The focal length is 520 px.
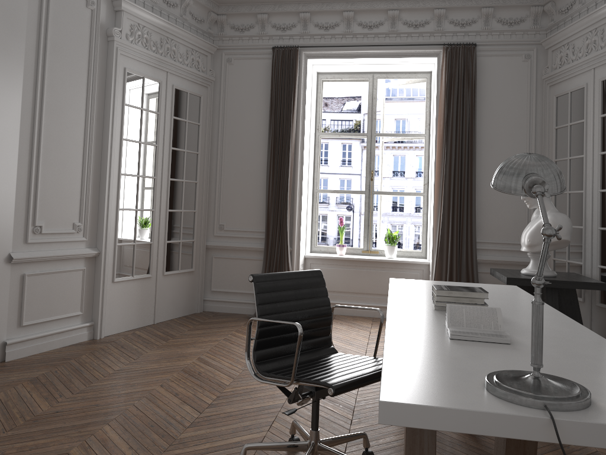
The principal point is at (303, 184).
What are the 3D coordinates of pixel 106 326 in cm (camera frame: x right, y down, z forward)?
(-181, 130, 482)

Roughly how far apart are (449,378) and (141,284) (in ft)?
13.9

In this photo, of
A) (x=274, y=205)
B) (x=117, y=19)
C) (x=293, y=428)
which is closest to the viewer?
(x=293, y=428)

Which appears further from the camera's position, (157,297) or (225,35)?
(225,35)

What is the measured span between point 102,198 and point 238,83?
2278 mm

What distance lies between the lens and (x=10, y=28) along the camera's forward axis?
12.9 feet

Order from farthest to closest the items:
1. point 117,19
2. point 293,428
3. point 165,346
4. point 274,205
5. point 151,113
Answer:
point 274,205
point 151,113
point 117,19
point 165,346
point 293,428

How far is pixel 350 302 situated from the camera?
6249 mm

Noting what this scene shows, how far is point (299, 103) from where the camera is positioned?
607 centimetres

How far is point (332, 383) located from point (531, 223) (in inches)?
126

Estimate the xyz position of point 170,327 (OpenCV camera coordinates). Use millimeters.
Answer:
(-1343, 1437, 5287)

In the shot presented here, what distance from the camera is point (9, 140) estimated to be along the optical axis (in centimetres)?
396

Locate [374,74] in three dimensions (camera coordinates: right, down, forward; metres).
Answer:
(0.91, -1.40, 6.66)

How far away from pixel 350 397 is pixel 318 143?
3.80 m

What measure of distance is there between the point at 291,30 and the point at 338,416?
4.42 metres

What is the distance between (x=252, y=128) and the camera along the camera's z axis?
6.22 metres

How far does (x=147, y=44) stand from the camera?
5219 mm

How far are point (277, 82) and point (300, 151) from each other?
0.85 meters

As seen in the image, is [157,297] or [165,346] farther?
[157,297]

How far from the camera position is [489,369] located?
5.46 ft

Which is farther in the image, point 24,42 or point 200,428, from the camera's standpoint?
point 24,42

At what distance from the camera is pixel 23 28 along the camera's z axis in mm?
4083

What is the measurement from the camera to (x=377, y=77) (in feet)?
21.8
